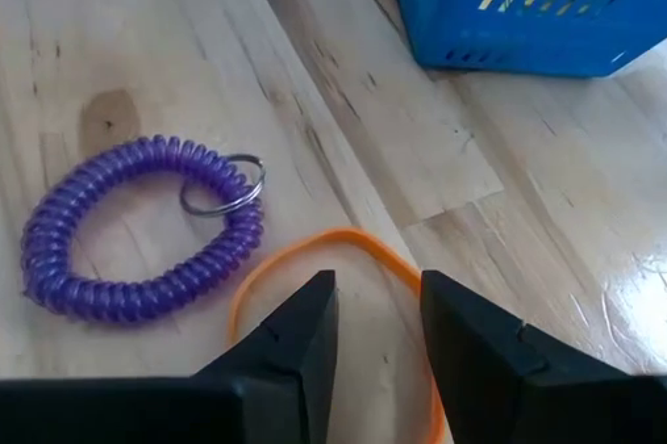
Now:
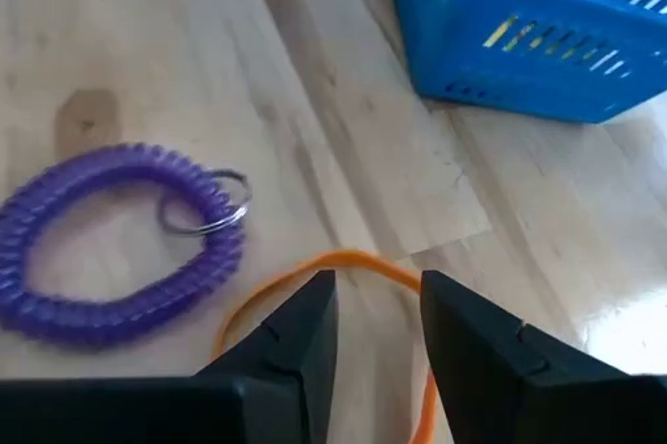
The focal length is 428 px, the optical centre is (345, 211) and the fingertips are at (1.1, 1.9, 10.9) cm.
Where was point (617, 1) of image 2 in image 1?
out of view
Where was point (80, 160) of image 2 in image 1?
[105, 156]
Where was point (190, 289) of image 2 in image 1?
[215, 265]
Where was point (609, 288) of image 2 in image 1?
[629, 237]
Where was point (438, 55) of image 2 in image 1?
[436, 24]
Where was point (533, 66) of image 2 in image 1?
[531, 24]
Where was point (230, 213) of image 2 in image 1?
[248, 192]
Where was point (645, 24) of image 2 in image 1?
out of view
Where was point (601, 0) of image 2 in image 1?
out of view
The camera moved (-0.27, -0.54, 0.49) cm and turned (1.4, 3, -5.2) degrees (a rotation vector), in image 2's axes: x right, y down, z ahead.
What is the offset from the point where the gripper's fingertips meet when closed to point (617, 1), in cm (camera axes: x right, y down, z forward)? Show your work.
In image 1: out of view, so can't triangulate
Estimated depth ≈ 11.8 cm
Right of the camera = (x - centre x) × depth / focal length = (617 - 345) × 11.8 / 428 = 7.5 cm
Down from the camera = (y - centre y) × depth / focal length = (1 - 211) × 11.8 / 428 = -5.8 cm
From the fingertips = (right, down, depth) - fingertips = (7.5, -5.8, 11.8) - (1.1, 1.9, 10.9) = (6.4, -7.7, 0.9) cm
If I closed now, would that point be between the fingertips? no
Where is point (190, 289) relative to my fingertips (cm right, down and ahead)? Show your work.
In image 1: (215, 265)
Lens distortion: small
With the camera's turn undone = (215, 265) rotated by (-1.4, -3, 5.2) degrees = (185, 263)
Shift in y = 263 - 289 = -26 px
Pixels from centre = 263 - 211 = 52 px
Depth = (focal length × move down - pixels from centre × move ahead) / shift = (428 × (-0.54) - 52 × 0.49) / (-26) = (-231.12 - 25.48) / (-26) = -256.6 / (-26) = 9.9 cm
Right of the camera = (x - centre x) × depth / focal length = (190 - 345) × 9.9 / 428 = -3.6 cm
Down from the camera = (y - centre y) × depth / focal length = (289 - 211) × 9.9 / 428 = 1.8 cm
From the fingertips = (right, down, depth) - fingertips = (-3.6, 1.8, 9.9) - (1.1, 1.9, 10.9) = (-4.7, -0.1, -1.0) cm
If I closed now, would that point be between the fingertips? maybe
